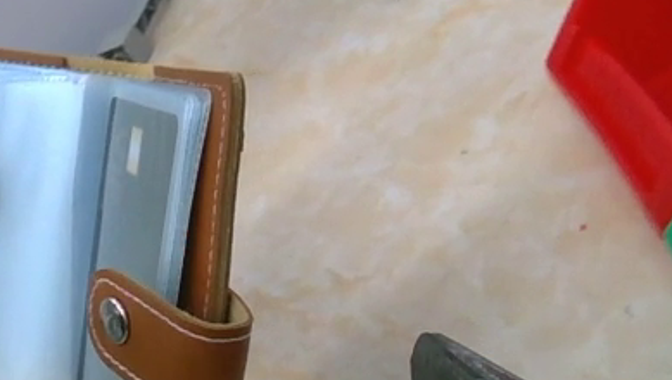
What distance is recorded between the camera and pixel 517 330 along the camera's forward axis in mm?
320

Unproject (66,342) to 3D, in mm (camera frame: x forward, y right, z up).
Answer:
(193, -73, -42)

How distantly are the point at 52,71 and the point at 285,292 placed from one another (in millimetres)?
222

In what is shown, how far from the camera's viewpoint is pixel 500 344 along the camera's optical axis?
0.32m

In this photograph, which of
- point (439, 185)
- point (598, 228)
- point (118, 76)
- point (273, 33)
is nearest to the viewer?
point (118, 76)

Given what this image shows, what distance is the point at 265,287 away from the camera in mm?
403

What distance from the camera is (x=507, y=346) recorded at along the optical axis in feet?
1.04

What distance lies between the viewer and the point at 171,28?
689 mm

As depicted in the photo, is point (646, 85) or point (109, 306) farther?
point (646, 85)

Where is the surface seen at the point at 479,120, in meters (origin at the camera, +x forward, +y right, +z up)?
(0.417, 0.073, 0.036)

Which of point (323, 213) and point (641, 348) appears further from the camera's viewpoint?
point (323, 213)

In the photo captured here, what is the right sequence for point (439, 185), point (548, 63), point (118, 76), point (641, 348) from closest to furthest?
1. point (118, 76)
2. point (641, 348)
3. point (548, 63)
4. point (439, 185)

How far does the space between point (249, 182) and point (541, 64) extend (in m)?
0.18

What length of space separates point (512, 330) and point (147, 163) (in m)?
0.21

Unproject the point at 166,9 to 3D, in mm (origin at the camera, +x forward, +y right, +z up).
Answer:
(723, -165, 175)

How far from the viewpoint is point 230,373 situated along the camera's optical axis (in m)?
0.13

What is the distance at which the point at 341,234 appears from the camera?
0.41 metres

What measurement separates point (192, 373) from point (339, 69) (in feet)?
1.31

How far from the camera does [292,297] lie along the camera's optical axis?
38.9 cm

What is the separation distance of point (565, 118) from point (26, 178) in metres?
0.28

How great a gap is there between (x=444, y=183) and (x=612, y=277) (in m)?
0.10

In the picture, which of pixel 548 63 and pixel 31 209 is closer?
pixel 31 209

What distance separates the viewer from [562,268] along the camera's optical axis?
0.33 m
